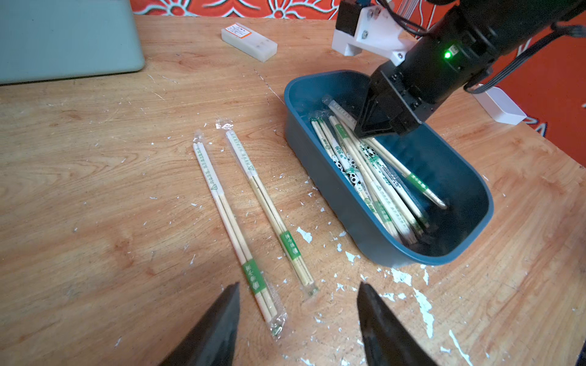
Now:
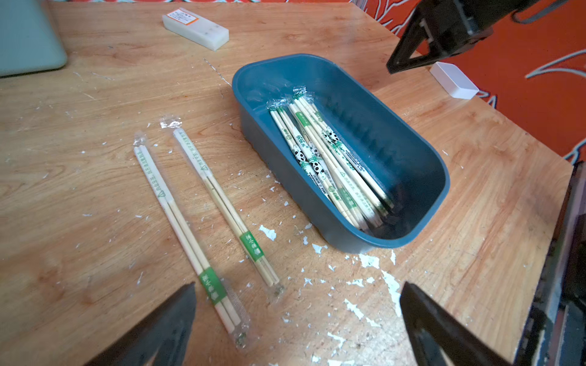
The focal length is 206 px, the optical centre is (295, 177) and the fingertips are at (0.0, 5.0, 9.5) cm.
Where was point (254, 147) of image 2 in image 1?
[296, 153]
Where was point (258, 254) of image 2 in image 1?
[295, 253]
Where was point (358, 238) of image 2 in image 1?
[396, 250]
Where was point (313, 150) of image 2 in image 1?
[350, 161]
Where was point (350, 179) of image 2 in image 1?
[386, 193]
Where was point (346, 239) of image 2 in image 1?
[380, 251]
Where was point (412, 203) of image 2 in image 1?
[449, 225]
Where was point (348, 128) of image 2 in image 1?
[386, 143]
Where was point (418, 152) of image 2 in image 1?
[459, 173]
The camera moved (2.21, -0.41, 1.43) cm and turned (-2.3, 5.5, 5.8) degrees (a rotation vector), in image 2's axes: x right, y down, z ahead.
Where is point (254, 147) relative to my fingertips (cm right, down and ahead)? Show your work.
In image 1: (296, 153)
Lens distortion: small
Without the rotation = (296, 153) rotated by (2.3, -5.5, -5.8) degrees = (273, 145)
Disparity in x = 273 - 254 = 19 px
Pixels from centre = 273 - 295 = -22 px
Depth = (focal length * move right - pixels from centre * move ahead) / disparity = (206 * 2.21 - (-22) * 1.43) / 19 = (455.26 - (-31.46)) / 19 = 486.72 / 19 = 25.6 cm
Right of the camera: about -5.1 cm
Down from the camera: about -3.5 cm
From the fingertips = (right, down, depth) - fingertips = (-5.1, -3.5, 25.6) - (0.0, 5.0, 9.5) = (-5.1, -8.5, 16.1) cm
Between the fingers? no
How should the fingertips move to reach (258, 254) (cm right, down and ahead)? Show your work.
In image 1: (295, 253)
Lens distortion: small
Without the rotation = (295, 253) rotated by (2.3, -5.5, -5.8) degrees = (283, 245)
Disparity in x = 283 - 258 = 25 px
Pixels from centre = 283 - 295 = -12 px
Depth = (focal length * move right - pixels from centre * move ahead) / disparity = (206 * 2.21 - (-12) * 1.43) / 25 = (455.26 - (-17.16)) / 25 = 472.42 / 25 = 18.9 cm
Right of the camera: about -3.4 cm
Down from the camera: about 6.7 cm
From the fingertips = (right, down, depth) - fingertips = (-3.4, 6.7, 18.9) - (0.0, 5.0, 9.5) = (-3.4, 1.7, 9.4) cm
Between the fingers? no
